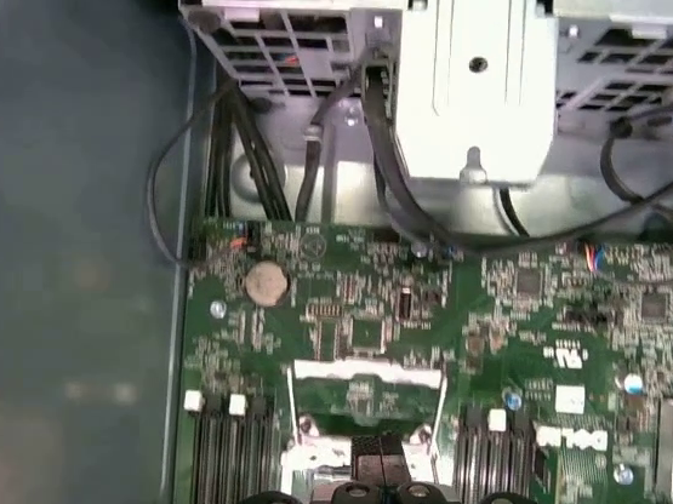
### Is the metal drive cage at (473, 70) at a shallower depth than the cpu cover at (389, 372)?
yep

### Is the spot at (451, 453) at a shallower depth than the spot at (416, 78)?
nope

### Is the spot at (452, 264) at a shallower depth than the spot at (133, 198)?
nope

### Is the spot at (587, 435) at a shallower depth than the spot at (614, 33)?
nope

